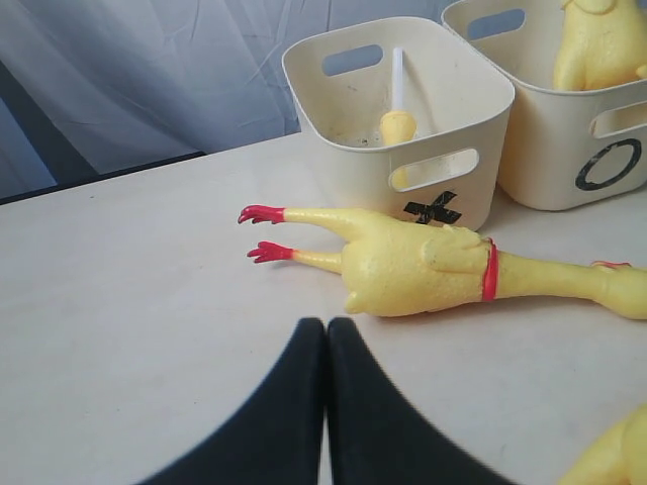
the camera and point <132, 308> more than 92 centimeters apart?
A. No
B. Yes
A
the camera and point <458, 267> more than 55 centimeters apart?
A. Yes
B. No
B
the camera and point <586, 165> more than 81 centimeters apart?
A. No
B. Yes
A
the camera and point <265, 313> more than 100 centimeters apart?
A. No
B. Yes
A
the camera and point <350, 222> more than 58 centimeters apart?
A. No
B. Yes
A
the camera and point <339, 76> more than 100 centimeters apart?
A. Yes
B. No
B
